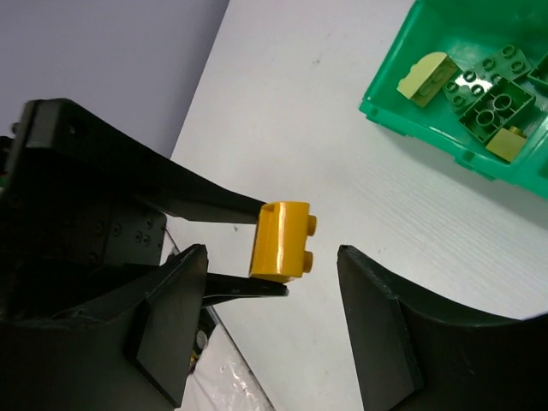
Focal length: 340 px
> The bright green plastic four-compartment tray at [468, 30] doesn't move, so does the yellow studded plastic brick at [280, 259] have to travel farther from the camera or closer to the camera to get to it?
farther
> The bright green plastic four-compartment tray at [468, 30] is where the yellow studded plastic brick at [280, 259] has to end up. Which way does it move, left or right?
right
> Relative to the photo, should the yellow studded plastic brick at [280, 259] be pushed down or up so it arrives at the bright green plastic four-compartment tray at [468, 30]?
up
